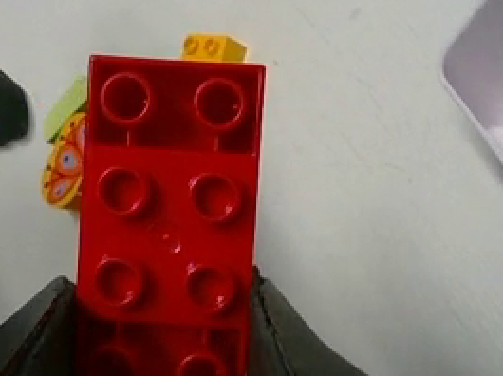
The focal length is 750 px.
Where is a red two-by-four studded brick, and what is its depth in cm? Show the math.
Location: (166, 219)
Opposite edges: (78, 229), (252, 240)
Span in the image = √((252 − 78)² + (240 − 229)²) = 174 px
Real span ≈ 3.1 cm
Distance = focal length × real span ÷ span in the image = 750 × 3.1 ÷ 174 = 13.4 cm
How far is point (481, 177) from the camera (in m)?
0.331
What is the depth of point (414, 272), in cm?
34.3
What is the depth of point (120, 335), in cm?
13.2
